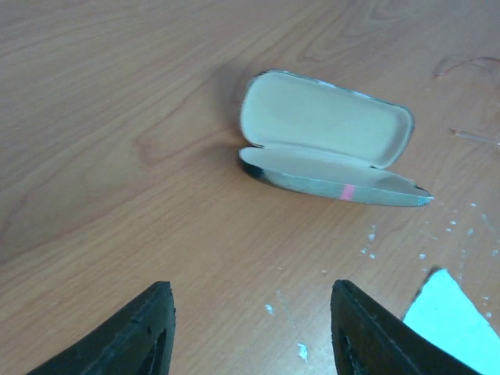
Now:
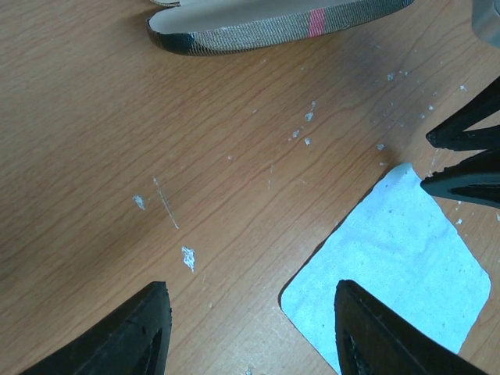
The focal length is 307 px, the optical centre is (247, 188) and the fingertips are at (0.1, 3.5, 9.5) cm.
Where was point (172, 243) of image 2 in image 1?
[292, 340]
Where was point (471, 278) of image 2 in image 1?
out of view
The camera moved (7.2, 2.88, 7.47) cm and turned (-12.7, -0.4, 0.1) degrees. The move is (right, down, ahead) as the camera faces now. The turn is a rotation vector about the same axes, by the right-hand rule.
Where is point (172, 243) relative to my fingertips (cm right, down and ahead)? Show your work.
Match in image 1: (292, 340)
Lens distortion: small
Without the rotation = (292, 340) rotated by (12.7, 0.4, -0.1) degrees = (291, 263)
Parallax in x = 291 - 172 = 119 px
Pixels from centre = 291 - 247 = 44 px
Depth = (focal length × move right - pixels from centre × move ahead) / parallax = (307 × 7.2 - 44 × 7.47) / 119 = (2210.4 - 328.68) / 119 = 1881.72 / 119 = 15.8 cm
Right of the camera = (x - centre x) × depth / focal length = (172 - 247) × 15.8 / 307 = -3.9 cm
Down from the camera = (y - centre y) × depth / focal length = (243 - 188) × 15.8 / 307 = 2.8 cm
From the fingertips = (right, down, depth) - fingertips = (-3.9, 2.8, 15.8) - (0.1, 3.5, 9.5) = (-4.0, -0.7, 6.3) cm
Would closing now pinch that exact spot? no
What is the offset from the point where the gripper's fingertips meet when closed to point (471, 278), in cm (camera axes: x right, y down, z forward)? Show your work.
Match in image 1: out of view, so can't triangulate
Depth by eye ≈ 23.2 cm
Right of the camera ≈ 17.2 cm
Down from the camera ≈ 6.9 cm
From the fingertips = (right, down, depth) - fingertips = (17.2, 6.9, 23.2) - (0.1, 3.5, 9.5) = (17.1, 3.4, 13.7) cm
Would closing now pinch that exact spot? no
